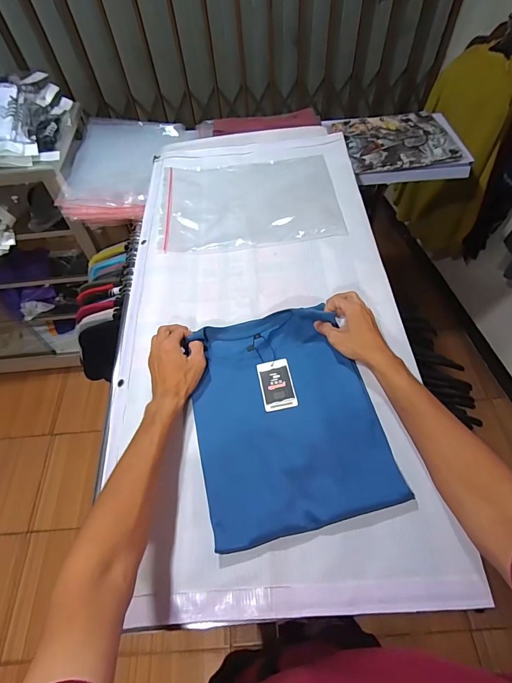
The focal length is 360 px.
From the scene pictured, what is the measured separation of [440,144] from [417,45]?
3.872ft

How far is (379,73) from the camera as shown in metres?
1.886

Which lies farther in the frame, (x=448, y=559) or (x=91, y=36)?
(x=91, y=36)

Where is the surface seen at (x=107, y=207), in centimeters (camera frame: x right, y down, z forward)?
(-40.5, -36.4, 99.2)

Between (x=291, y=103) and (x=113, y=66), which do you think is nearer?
(x=113, y=66)

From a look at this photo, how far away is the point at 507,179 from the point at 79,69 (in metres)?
1.955

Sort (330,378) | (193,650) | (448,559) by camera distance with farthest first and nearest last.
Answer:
(193,650)
(330,378)
(448,559)

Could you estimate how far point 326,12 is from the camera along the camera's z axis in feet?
5.536

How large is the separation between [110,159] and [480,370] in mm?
1683

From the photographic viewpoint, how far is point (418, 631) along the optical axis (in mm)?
1129

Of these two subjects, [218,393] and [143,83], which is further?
[143,83]

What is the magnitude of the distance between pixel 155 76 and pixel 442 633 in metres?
2.548

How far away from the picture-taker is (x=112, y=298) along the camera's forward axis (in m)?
1.014

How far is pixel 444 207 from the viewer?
147.0 cm

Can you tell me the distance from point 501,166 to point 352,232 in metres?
0.932

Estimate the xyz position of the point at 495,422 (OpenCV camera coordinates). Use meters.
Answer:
(1.025, 0.345, 1.555)

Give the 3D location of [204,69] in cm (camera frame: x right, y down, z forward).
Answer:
(-25.5, -133.7, 179.0)

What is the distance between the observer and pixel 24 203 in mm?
1168

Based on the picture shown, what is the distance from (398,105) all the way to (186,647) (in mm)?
2632

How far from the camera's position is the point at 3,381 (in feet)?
5.660

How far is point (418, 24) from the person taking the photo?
1733 mm

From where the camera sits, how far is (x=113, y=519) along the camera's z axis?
1.245ft

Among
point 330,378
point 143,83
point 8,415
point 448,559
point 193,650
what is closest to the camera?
point 448,559
